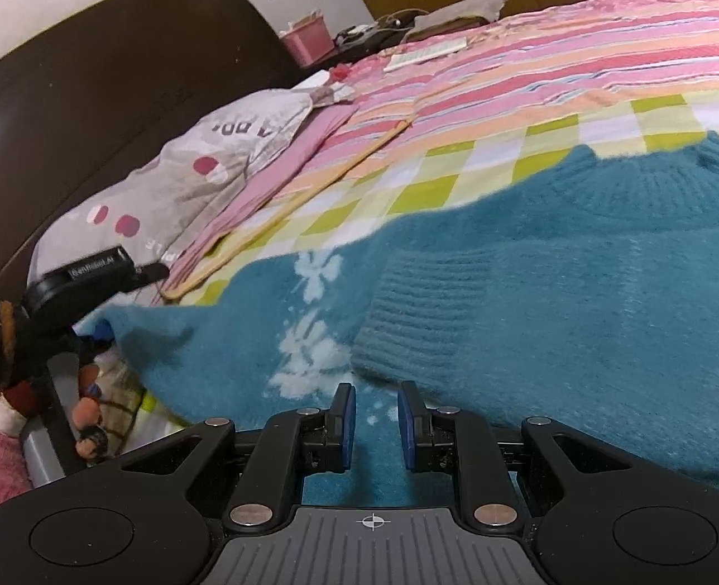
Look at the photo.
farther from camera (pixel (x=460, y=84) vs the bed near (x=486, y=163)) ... pixel (x=460, y=84)
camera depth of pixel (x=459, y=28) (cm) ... 99.7
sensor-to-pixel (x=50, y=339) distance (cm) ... 23.5
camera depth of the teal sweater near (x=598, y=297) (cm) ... 15.4
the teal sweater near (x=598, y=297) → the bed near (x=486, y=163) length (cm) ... 22.5
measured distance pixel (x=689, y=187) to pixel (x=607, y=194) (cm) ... 5.4
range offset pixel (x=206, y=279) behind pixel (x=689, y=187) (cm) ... 28.9
